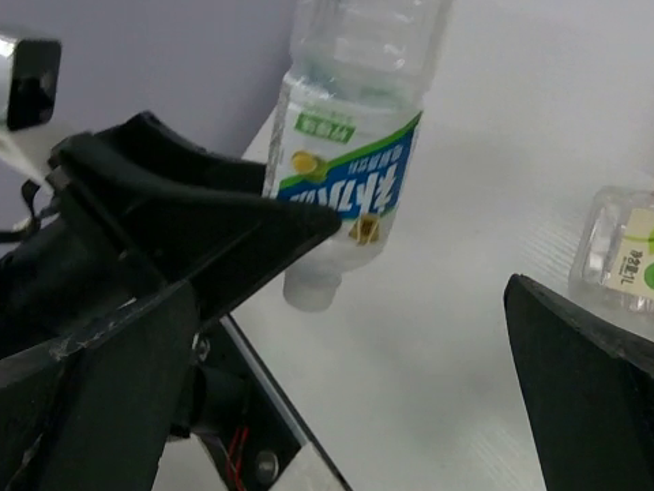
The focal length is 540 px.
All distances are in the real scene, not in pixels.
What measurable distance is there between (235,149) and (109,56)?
20.0 centimetres

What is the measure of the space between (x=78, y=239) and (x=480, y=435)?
31.0cm

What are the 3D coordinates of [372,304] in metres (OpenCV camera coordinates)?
(0.044, 0.055, 0.507)

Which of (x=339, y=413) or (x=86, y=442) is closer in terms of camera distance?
(x=86, y=442)

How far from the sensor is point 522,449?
380 mm

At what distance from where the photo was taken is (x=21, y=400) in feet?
0.266

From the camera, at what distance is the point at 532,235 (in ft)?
1.388

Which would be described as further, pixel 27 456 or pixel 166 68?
pixel 166 68

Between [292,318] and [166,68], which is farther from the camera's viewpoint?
[166,68]

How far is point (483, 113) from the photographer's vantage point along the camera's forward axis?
49.1 centimetres

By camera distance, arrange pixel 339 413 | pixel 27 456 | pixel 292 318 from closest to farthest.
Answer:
pixel 27 456 < pixel 339 413 < pixel 292 318

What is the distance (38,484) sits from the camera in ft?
0.279

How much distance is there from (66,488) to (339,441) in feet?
1.372

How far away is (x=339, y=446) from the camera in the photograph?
483mm

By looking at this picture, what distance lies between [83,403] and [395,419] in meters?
0.391

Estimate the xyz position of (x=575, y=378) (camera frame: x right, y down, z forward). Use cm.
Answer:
(4.6, 2.5, 9.8)

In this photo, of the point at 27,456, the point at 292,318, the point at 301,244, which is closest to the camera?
the point at 27,456

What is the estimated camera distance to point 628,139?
1.291 feet

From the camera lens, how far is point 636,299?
29.0 centimetres

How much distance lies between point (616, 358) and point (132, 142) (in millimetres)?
259

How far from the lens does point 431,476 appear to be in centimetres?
41.9

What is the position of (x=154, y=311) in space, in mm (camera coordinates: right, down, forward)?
(-39, 15, 126)

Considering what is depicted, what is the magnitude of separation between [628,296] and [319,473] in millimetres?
313
